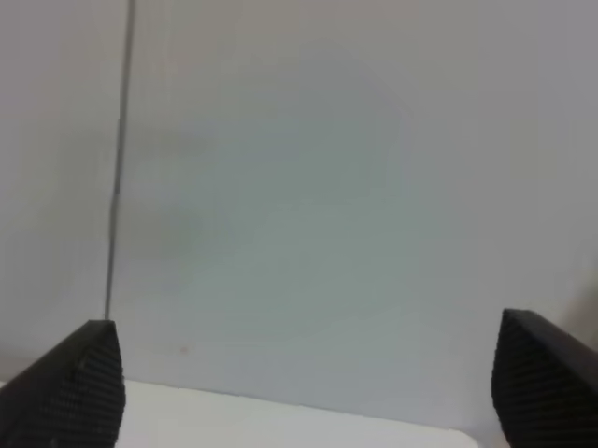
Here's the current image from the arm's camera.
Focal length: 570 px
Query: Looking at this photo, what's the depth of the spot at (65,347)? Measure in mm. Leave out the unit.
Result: 100
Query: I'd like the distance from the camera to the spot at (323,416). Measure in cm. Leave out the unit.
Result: 54.8
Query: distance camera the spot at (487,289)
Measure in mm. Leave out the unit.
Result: 494
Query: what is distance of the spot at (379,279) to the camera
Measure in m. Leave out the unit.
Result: 0.484
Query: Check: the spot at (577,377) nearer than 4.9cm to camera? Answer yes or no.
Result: no
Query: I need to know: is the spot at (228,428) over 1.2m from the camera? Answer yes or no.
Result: no
